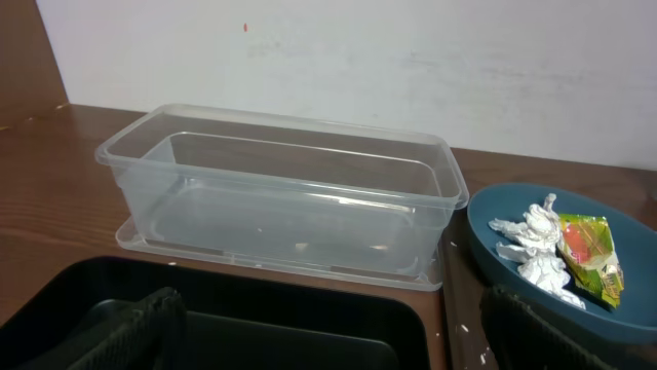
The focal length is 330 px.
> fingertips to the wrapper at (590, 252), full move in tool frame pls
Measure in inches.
right: 11.1 in, down: 5.9 in and forward: 8.7 in
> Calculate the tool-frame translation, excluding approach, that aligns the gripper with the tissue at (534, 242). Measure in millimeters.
right: 218 mm and down: 138 mm
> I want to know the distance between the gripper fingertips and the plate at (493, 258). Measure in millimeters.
248 mm
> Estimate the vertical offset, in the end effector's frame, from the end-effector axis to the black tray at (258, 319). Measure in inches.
down: 5.6 in
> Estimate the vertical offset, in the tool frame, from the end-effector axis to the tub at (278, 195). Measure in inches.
down: 2.4 in
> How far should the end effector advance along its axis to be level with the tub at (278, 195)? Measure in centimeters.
18.0 cm
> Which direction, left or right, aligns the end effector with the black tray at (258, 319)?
left
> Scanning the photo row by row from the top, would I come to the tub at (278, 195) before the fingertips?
yes
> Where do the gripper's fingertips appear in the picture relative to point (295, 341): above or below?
above
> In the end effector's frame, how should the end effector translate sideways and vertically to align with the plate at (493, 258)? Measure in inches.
right: 5.7 in and down: 4.5 in
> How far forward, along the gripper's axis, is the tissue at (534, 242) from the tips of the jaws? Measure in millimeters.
223 mm
